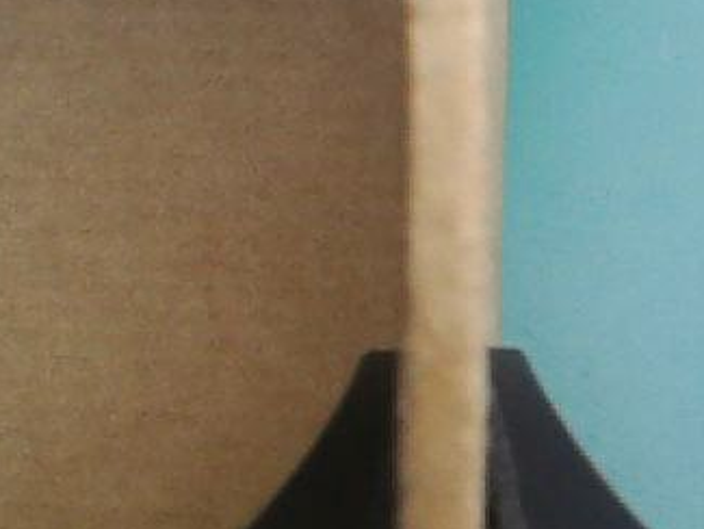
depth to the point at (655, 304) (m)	0.453
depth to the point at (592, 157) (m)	0.478
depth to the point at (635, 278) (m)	0.458
